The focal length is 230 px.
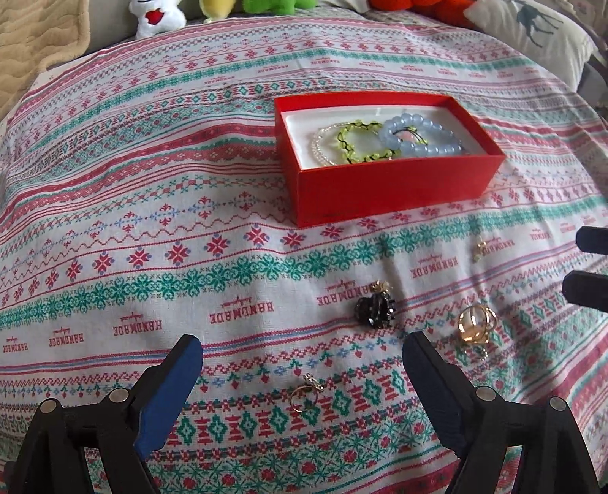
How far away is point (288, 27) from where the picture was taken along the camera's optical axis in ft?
1.121

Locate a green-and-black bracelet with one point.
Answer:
(349, 148)

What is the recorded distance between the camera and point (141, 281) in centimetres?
16.7

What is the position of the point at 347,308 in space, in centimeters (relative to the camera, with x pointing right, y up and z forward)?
(2.9, -3.6, 18.1)

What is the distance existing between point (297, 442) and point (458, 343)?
4.94 inches

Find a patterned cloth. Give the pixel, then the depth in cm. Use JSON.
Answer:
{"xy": [152, 213], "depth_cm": 19.2}

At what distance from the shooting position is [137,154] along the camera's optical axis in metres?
0.230

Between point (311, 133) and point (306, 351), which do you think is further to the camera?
point (311, 133)

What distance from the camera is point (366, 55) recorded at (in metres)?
0.347

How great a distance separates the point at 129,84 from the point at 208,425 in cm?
43.4

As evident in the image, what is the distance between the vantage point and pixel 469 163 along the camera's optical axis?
18.7cm

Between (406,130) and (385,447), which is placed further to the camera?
(406,130)

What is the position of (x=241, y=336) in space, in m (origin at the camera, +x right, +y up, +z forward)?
(-0.039, -0.051, 0.164)

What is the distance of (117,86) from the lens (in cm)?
29.0

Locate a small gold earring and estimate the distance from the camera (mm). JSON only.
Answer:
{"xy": [481, 249], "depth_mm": 204}

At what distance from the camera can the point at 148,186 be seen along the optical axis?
0.685 ft

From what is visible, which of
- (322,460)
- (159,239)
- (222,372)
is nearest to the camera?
(322,460)

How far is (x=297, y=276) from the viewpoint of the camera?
191 millimetres

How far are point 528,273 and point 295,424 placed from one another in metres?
0.234

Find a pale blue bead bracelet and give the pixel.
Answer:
(418, 139)

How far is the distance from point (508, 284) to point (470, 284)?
43 millimetres

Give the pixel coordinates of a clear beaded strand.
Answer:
(323,150)

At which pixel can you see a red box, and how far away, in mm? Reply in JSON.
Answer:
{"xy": [380, 194], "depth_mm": 198}
